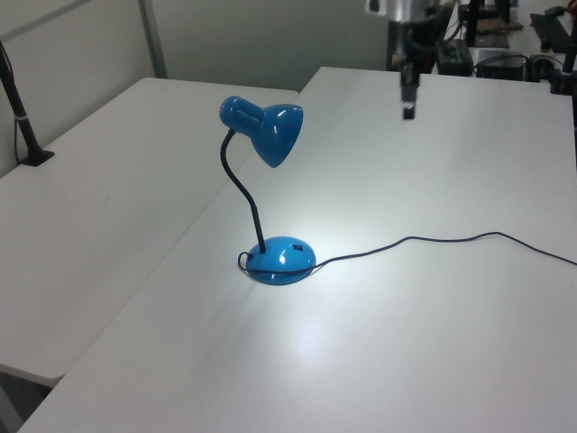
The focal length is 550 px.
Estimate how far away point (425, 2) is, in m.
0.874
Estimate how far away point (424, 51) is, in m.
0.923
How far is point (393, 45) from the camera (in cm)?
93.5
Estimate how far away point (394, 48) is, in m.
0.935
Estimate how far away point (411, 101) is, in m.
0.985
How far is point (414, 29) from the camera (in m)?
0.903
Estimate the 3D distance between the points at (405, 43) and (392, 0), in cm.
7.2
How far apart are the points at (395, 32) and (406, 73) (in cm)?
7.1
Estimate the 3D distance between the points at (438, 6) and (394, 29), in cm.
7.7
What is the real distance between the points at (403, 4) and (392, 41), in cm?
7.0
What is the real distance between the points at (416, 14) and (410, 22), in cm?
2.0
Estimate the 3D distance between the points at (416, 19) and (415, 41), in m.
0.036
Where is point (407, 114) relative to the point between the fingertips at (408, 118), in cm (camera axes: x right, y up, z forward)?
-0.5, 0.5, -1.7
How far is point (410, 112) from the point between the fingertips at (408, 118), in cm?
2.3
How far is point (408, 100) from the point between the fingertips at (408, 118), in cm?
5.4
